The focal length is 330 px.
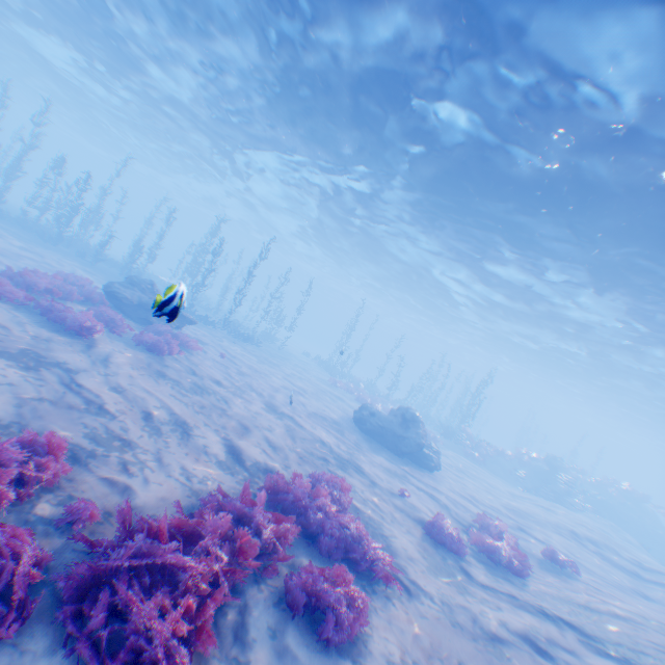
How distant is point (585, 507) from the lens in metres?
25.5

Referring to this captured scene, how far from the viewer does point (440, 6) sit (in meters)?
8.83

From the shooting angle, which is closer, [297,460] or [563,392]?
[297,460]

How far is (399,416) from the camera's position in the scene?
1764 centimetres

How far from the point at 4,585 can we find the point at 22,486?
180cm

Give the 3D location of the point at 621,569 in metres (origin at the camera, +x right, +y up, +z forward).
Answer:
(12.06, -9.90, 13.86)

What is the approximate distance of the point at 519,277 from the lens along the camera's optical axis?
21.6 meters

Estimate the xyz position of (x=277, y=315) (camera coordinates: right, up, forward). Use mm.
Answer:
(-5486, 1724, 33438)

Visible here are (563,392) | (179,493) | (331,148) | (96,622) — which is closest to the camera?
(96,622)

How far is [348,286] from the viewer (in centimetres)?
5916

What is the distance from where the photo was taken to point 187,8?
13734 mm

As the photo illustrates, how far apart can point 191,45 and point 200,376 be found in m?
15.9

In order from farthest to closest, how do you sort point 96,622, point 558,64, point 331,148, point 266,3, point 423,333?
1. point 423,333
2. point 331,148
3. point 266,3
4. point 558,64
5. point 96,622

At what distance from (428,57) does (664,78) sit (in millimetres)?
6027

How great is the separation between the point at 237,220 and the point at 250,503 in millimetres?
54292

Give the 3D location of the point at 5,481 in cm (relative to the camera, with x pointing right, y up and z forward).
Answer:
(-383, -175, 390)

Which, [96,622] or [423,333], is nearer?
[96,622]

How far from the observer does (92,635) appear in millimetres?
3238

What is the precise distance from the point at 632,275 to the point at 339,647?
1895 cm

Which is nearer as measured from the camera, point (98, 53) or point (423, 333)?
point (98, 53)

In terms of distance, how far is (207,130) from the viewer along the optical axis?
977 inches

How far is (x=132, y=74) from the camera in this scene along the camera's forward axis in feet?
73.0

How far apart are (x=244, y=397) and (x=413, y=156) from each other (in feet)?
42.7
